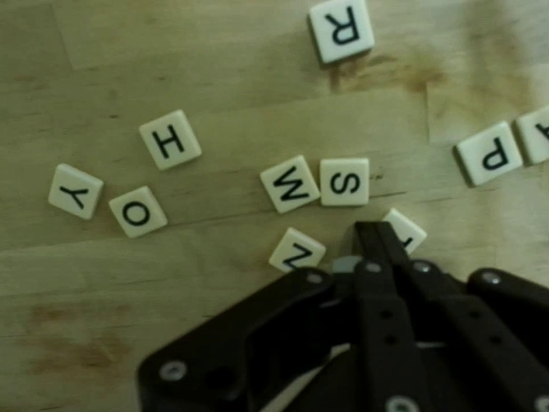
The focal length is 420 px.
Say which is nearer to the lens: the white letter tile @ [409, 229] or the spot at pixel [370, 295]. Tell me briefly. The spot at pixel [370, 295], by the look of it.
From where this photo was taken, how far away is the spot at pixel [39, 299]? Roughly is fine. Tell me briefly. About 0.21 meters from the camera.
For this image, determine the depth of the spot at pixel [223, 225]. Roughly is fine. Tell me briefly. Roughly 0.18 meters from the viewpoint.
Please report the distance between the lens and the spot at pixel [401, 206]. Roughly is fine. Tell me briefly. Depth: 0.17 meters.
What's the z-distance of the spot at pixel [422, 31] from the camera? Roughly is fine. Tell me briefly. Close to 0.14 meters.
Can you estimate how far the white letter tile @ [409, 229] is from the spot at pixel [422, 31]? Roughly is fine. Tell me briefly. approx 0.08 meters
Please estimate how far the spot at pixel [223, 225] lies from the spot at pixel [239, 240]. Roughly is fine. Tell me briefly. 0.01 meters or so.
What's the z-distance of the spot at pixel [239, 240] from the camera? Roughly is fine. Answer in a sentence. The spot at pixel [239, 240] sits about 0.18 meters away.
